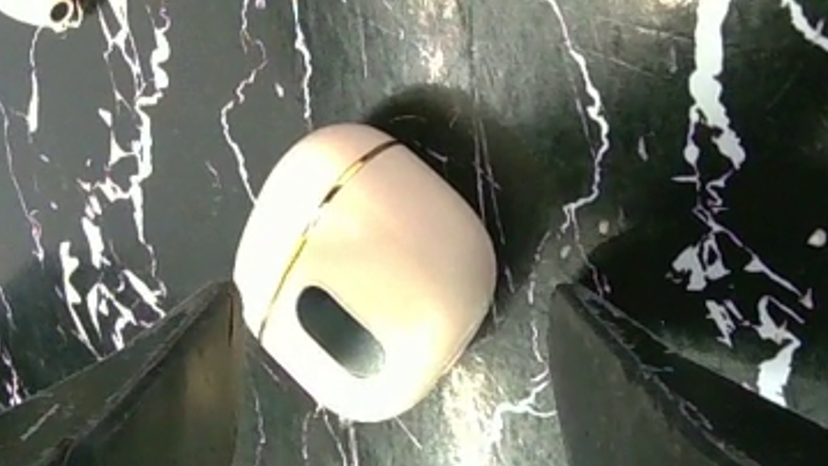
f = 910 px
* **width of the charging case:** 4.4 cm
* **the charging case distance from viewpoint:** 14.5 cm
